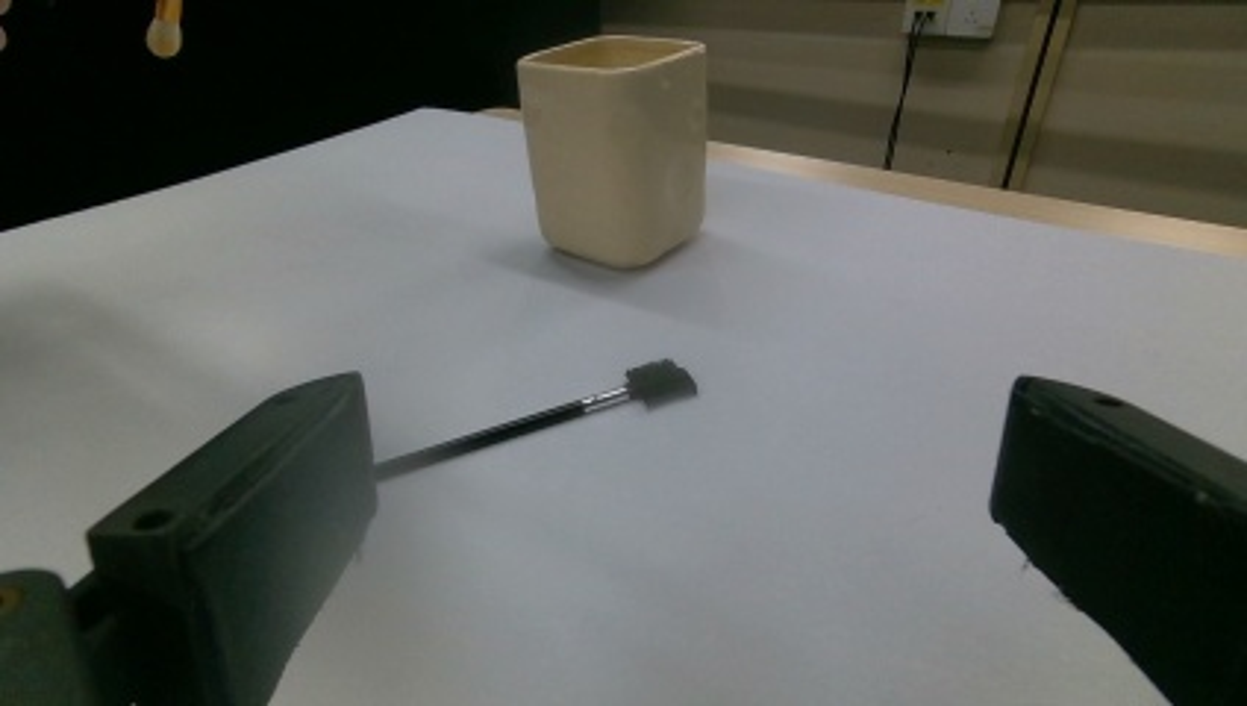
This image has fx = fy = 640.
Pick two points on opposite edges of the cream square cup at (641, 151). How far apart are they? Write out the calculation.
Physical span ~ 9.8 cm
Endpoints: (527, 151), (704, 151)
Span in pixels = 704 - 527 = 177 px
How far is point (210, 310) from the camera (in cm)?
36.3
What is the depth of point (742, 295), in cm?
33.9
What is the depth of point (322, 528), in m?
0.074
